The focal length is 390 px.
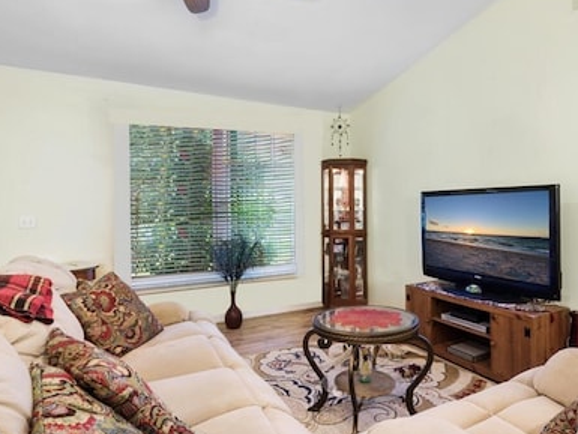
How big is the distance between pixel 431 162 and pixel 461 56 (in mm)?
962

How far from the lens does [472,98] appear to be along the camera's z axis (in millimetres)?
3071

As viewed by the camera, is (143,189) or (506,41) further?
(143,189)

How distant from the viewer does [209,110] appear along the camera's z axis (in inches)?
162

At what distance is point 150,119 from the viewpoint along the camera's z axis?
12.7ft

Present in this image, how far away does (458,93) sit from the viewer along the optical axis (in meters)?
3.20

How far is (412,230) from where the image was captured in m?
3.74

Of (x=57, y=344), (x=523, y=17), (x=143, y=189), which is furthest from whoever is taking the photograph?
(x=143, y=189)

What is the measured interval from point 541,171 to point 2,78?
434 cm

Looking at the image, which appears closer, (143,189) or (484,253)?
(484,253)

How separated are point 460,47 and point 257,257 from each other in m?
2.91

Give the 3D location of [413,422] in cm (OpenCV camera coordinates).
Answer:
(40, 64, 118)

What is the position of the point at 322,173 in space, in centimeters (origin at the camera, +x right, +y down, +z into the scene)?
(43, -52, 456)

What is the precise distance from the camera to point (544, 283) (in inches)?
91.6

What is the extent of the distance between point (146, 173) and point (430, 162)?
9.11 ft

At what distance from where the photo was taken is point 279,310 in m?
4.46

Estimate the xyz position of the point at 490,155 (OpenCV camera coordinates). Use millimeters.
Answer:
(1652, -505, 2932)

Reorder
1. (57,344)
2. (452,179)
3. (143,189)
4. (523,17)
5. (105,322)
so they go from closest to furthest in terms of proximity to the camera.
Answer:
(57,344) < (105,322) < (523,17) < (452,179) < (143,189)

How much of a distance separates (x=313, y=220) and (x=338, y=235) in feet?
1.18

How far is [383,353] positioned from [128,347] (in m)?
1.86

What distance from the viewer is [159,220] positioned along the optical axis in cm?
411

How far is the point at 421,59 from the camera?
3.58 meters

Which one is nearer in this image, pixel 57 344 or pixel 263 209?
pixel 57 344
